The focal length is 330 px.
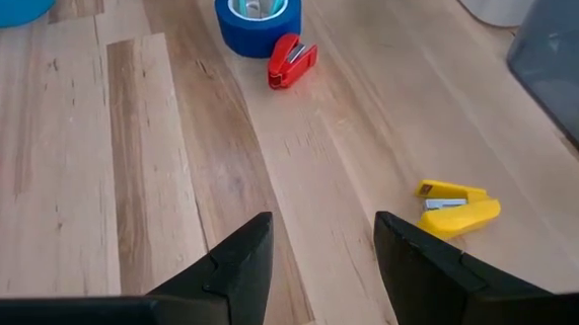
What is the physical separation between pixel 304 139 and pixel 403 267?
0.426ft

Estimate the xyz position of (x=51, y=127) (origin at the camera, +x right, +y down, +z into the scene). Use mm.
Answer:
(-154, -23, 215)

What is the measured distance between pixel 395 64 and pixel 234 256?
0.20 metres

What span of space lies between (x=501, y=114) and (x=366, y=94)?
0.287 ft

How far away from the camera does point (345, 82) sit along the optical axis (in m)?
0.23

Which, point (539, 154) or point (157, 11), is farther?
point (157, 11)

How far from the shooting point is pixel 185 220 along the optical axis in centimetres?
18.0

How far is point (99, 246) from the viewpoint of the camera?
0.17 metres

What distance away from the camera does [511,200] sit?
7.00 inches

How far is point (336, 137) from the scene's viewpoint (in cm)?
20.3

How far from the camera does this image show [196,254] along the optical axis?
17.0 centimetres

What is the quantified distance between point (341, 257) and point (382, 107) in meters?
0.10

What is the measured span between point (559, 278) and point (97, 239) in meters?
0.24

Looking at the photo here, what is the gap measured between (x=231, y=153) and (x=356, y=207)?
0.264 ft

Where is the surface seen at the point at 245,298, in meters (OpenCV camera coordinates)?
(-0.009, 0.029, 0.070)

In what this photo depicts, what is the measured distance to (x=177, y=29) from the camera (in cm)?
25.9

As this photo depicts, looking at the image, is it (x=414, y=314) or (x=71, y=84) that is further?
(x=71, y=84)

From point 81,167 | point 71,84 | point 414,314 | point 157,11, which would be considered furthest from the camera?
point 157,11

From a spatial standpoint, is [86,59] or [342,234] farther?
[86,59]

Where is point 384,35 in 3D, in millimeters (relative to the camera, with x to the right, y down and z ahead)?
(73, -96, 248)

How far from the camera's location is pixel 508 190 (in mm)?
181

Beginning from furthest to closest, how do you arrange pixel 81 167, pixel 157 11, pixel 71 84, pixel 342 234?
pixel 157 11
pixel 71 84
pixel 81 167
pixel 342 234

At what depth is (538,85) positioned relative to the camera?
212mm
